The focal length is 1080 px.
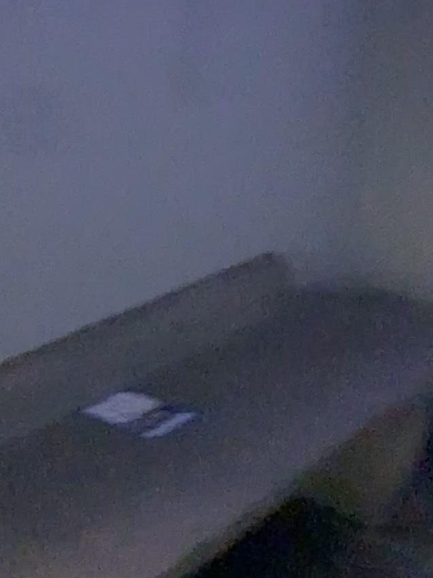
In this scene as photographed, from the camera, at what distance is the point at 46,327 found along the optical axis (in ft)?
7.55

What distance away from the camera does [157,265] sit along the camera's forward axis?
261 cm

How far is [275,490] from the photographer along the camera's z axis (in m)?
2.10

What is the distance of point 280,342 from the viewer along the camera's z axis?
2699mm

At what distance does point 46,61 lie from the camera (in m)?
2.12

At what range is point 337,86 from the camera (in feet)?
10.1

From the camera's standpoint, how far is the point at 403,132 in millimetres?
3097

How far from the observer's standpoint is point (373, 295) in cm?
323

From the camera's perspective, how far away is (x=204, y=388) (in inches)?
95.6
